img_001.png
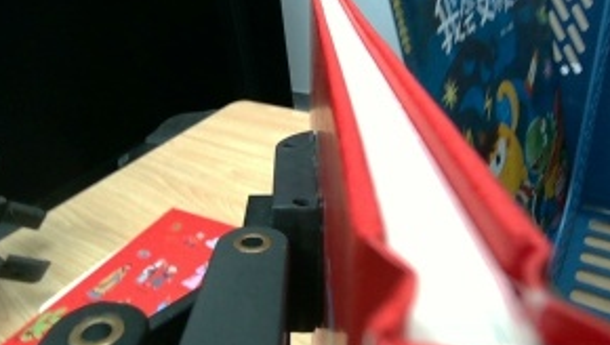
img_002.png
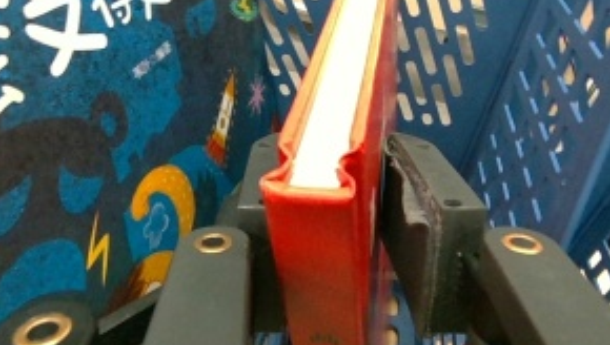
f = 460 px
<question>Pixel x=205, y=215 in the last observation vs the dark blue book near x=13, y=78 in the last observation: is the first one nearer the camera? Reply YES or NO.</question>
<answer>NO.</answer>
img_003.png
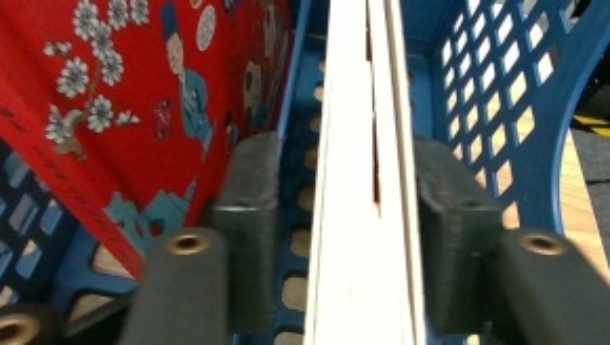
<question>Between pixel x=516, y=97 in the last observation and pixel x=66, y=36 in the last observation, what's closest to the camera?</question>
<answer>Looks like pixel x=66, y=36 in the last observation.</answer>
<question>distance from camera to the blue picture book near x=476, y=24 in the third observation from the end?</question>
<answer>Depth: 28.6cm.</answer>
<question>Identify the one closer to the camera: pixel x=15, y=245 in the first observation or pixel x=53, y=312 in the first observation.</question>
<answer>Pixel x=53, y=312 in the first observation is closest.</answer>
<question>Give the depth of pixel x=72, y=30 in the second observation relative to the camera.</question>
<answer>About 11.5cm from the camera.</answer>
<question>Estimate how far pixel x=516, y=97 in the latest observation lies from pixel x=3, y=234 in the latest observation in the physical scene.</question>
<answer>I get 28.0cm.</answer>
